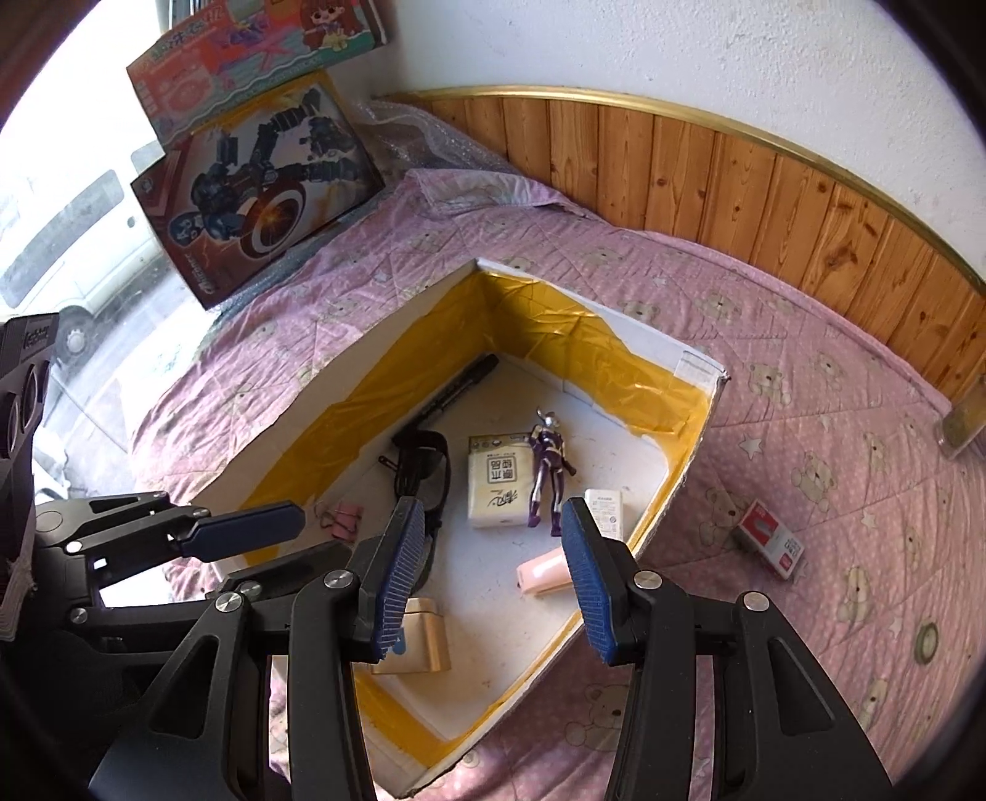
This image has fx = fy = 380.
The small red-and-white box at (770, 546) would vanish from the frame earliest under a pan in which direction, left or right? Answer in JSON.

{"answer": "left"}

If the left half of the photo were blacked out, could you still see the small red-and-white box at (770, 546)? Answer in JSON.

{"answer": "yes"}

